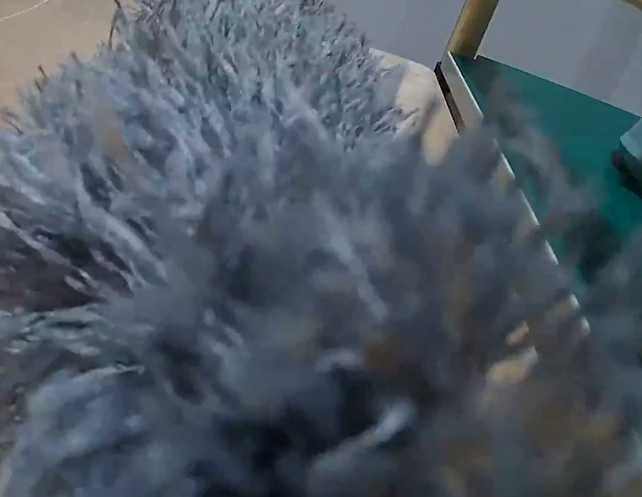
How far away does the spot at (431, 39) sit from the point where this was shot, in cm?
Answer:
153.4 centimetres
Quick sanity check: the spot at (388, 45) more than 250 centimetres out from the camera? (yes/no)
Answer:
No
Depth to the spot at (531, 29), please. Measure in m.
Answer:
1.508 metres
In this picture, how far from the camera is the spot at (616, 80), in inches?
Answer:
55.3 inches
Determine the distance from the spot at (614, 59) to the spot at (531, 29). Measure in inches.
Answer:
8.5 inches
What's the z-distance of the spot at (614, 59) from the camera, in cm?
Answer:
141.5 centimetres
